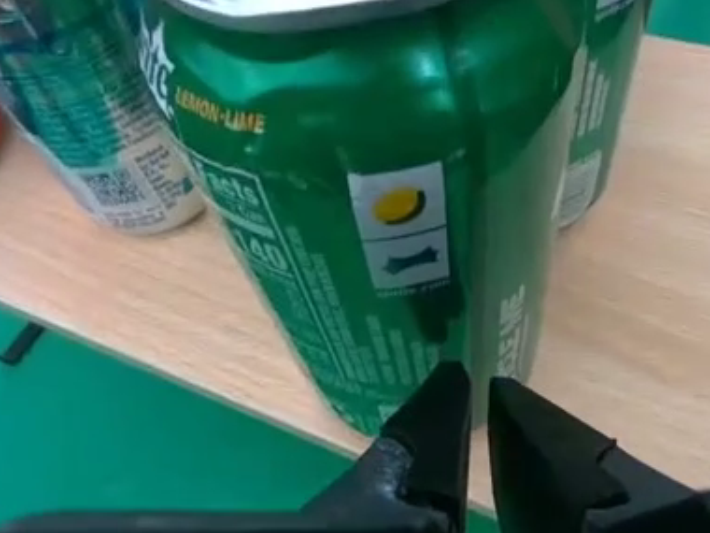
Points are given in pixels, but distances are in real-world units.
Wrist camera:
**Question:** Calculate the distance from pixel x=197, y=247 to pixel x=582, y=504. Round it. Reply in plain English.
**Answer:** The estimated distance from pixel x=582, y=504 to pixel x=197, y=247 is 17 cm.

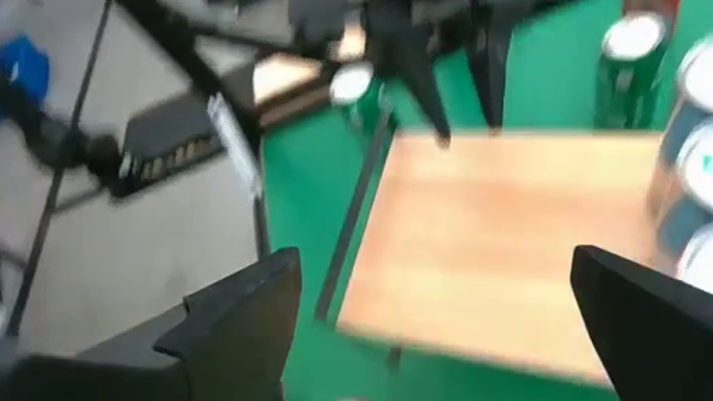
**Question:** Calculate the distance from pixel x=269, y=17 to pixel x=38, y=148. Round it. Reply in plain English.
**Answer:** The estimated distance from pixel x=38, y=148 to pixel x=269, y=17 is 216 cm.

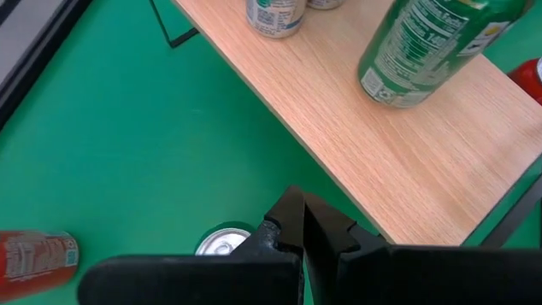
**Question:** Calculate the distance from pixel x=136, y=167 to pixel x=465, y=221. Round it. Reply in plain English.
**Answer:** The estimated distance from pixel x=465, y=221 to pixel x=136, y=167 is 35 cm.

